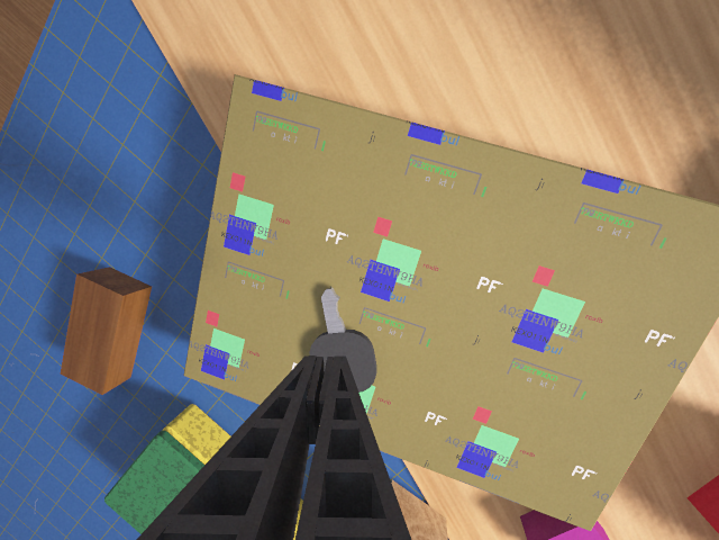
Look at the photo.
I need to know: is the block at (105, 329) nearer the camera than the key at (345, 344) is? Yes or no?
no
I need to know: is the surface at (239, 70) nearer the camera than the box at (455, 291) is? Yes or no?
no
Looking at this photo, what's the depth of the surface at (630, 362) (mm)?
125 millimetres
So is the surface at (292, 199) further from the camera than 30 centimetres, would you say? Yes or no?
no
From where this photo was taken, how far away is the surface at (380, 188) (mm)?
128 millimetres
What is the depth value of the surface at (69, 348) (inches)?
7.1 inches
